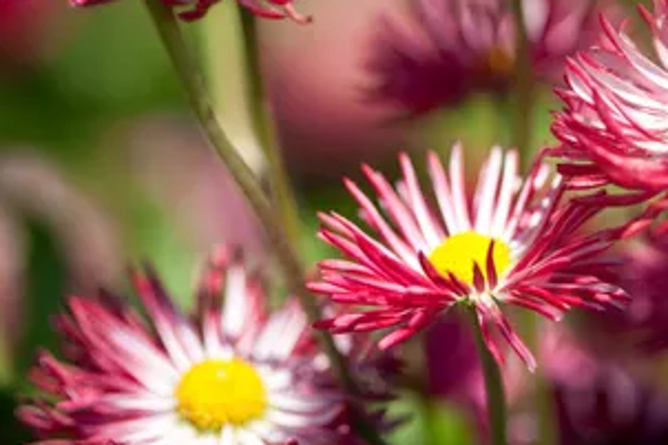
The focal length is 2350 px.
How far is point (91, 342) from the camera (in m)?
0.270
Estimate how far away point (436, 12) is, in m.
0.331
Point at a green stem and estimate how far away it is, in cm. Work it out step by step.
Location: (266, 125)
Endpoints: (239, 7), (293, 240)
Size in the image = sqrt((293 - 239)^2 + (240 - 7)^2) = 239 px
True size: about 2.8 cm
Distance = focal length * true size / size in the image = 2350 * 2.8 / 239 = 27.5 cm
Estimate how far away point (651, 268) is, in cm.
29.4
